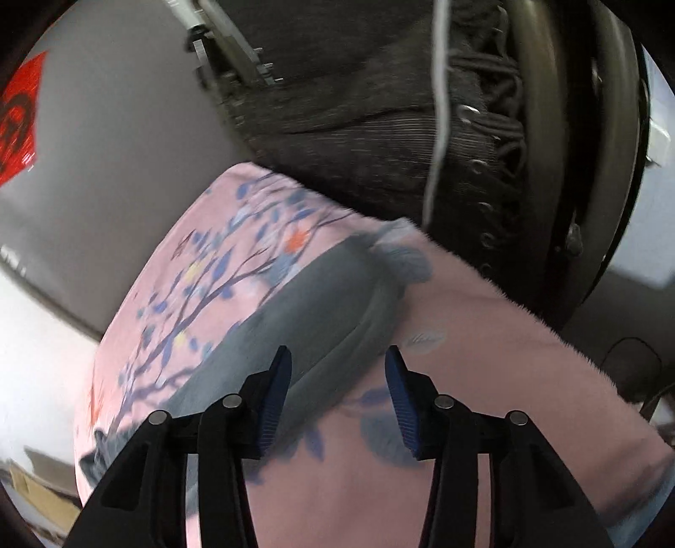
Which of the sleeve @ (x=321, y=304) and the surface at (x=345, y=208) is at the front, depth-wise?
sleeve @ (x=321, y=304)
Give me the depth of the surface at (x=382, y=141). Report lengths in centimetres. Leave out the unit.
20.3
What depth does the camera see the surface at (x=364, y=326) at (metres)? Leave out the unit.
0.165
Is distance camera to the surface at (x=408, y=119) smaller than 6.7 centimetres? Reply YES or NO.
NO.
